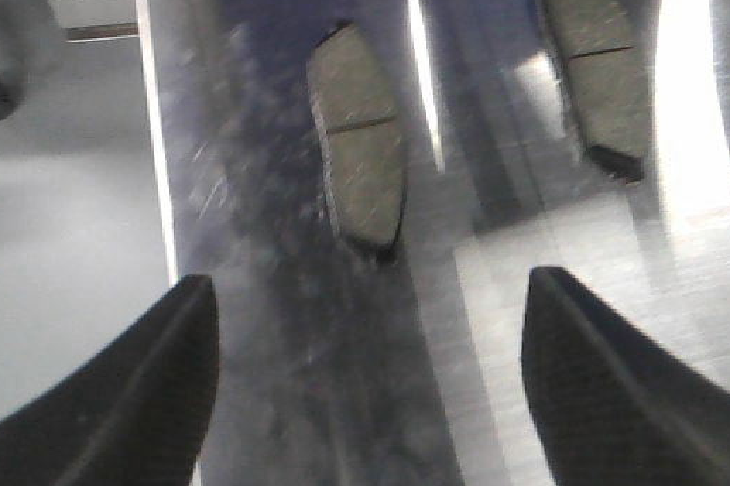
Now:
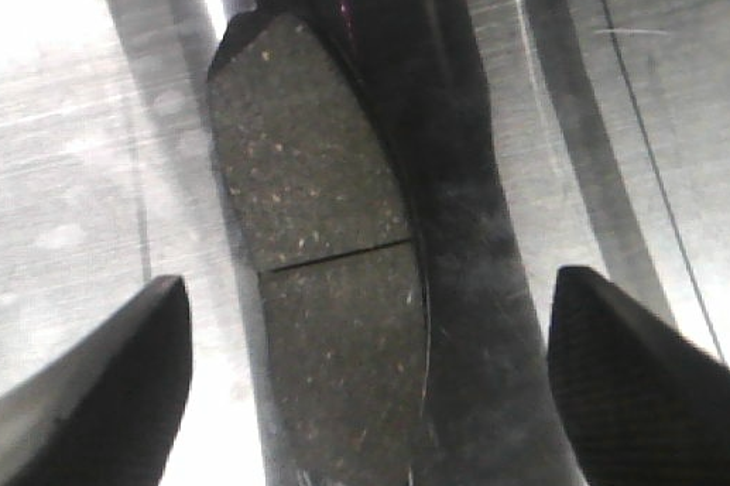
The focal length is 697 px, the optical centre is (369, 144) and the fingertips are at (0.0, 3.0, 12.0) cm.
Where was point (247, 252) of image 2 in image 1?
[323, 118]
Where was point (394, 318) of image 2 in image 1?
[389, 151]
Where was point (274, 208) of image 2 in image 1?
[337, 101]
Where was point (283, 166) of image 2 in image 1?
[342, 83]
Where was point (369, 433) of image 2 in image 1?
[376, 208]
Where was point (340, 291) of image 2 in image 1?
[365, 138]
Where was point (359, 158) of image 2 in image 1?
[375, 82]
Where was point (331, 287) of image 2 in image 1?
[360, 136]
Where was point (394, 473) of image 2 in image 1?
[388, 230]
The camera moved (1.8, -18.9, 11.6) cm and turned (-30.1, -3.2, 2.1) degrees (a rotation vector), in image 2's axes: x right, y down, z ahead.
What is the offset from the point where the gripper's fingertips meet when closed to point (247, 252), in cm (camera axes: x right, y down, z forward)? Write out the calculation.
Same point in image 1: (323, 118)
Lens distortion: small
Without the rotation = (323, 118) rotated by (30.1, 3.2, -2.1) degrees = (349, -294)
Disparity in y = -294 - 252 = -546 px
Pixels from centre = -294 - 144 = -438 px
Depth = (focal length · move down - pixels from centre · move ahead) / disparity = (697 · (-18.9) - (-438) · 11.6) / (-546) = (-13173.3 - (-5080.8)) / (-546) = -8092.5 / (-546) = 14.8 cm
Right of the camera = (x - centre x) · depth / focal length = (247 - 369) · 14.8 / 697 = -2.6 cm
Down from the camera = (y - centre y) · depth / focal length = (252 - 144) · 14.8 / 697 = 2.3 cm
From the fingertips = (right, down, depth) - fingertips = (-2.6, 2.3, 14.8) - (0.0, 3.0, 12.0) = (-2.6, -0.7, 2.8) cm
Between the fingers? no
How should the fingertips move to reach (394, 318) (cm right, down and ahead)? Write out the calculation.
Same point in image 1: (389, 151)
Lens distortion: small
Without the rotation = (389, 151) rotated by (30.1, 3.2, -2.1) degrees = (428, -253)
Disparity in y = -253 - 318 = -571 px
Pixels from centre = -253 - 144 = -397 px
Depth = (focal length · move down - pixels from centre · move ahead) / disparity = (697 · (-18.9) - (-397) · 11.6) / (-571) = (-13173.3 - (-4605.2)) / (-571) = -8568.1 / (-571) = 15.0 cm
Right of the camera = (x - centre x) · depth / focal length = (394 - 369) · 15.0 / 697 = 0.5 cm
Down from the camera = (y - centre y) · depth / focal length = (318 - 144) · 15.0 / 697 = 3.7 cm
From the fingertips = (right, down, depth) - fingertips = (0.5, 3.7, 15.0) - (0.0, 3.0, 12.0) = (0.5, 0.7, 3.0) cm
Between the fingers? no
